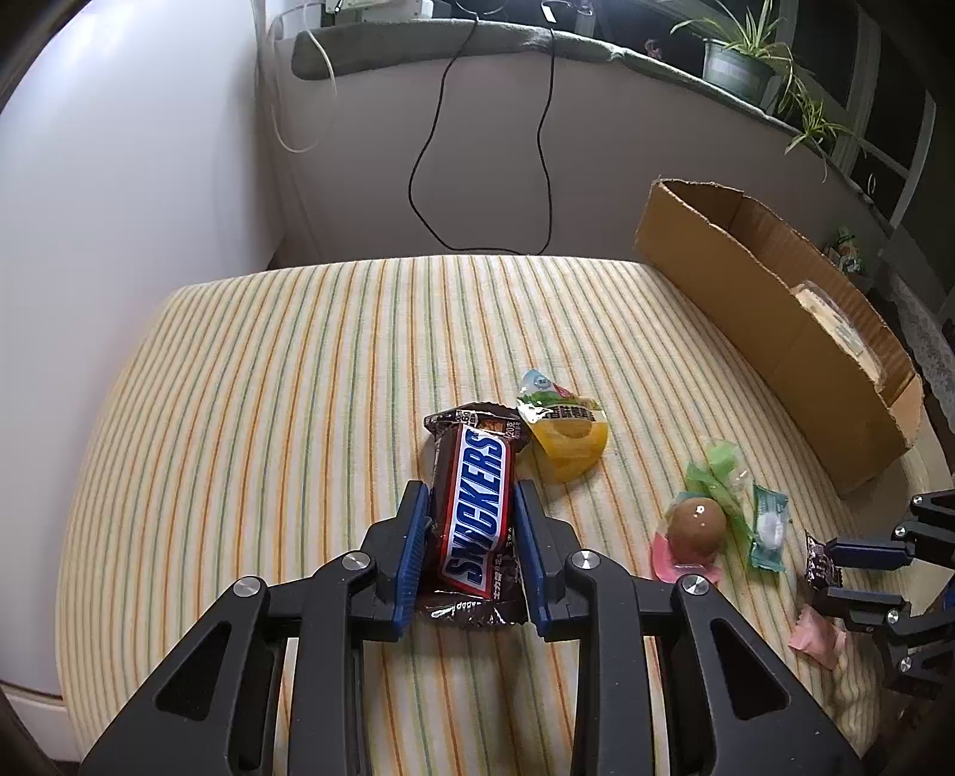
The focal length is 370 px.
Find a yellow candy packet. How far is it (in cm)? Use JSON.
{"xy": [568, 424], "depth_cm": 13.6}
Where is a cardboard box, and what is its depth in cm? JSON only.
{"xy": [721, 246], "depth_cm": 17.6}
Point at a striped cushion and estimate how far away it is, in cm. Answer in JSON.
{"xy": [260, 427], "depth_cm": 14.1}
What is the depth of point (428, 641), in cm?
9.9
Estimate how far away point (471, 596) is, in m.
0.096
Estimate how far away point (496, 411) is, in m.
0.138
